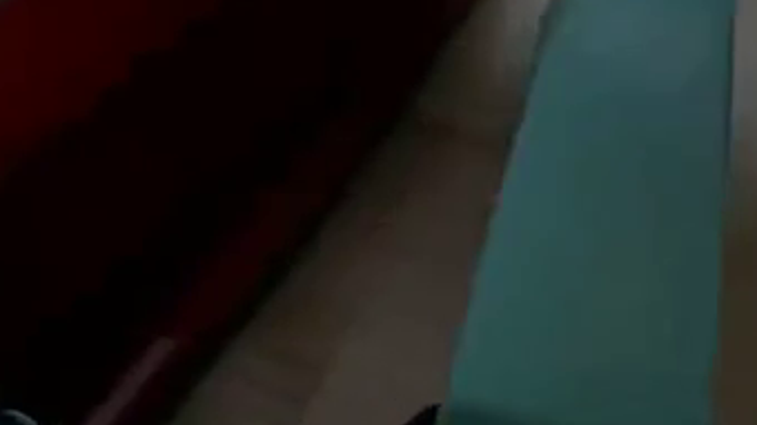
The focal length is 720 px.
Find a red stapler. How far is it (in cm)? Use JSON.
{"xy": [1, 199], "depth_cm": 8.9}
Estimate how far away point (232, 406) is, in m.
0.135
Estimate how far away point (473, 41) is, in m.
0.173
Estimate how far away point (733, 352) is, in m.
0.140
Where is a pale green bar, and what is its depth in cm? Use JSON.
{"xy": [602, 290], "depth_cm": 8.2}
